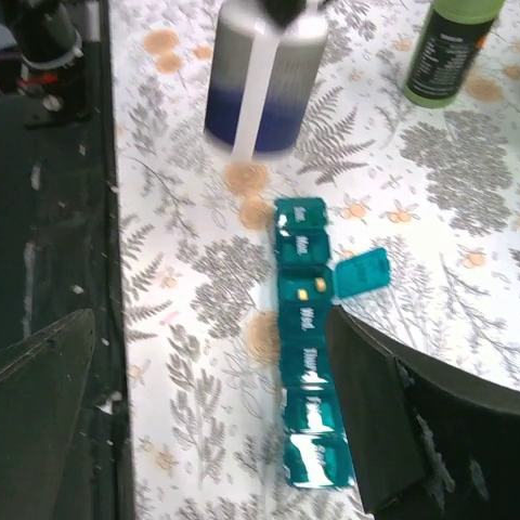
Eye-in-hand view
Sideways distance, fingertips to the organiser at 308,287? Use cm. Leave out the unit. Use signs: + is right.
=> 7
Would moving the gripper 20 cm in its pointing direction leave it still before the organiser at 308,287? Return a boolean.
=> False
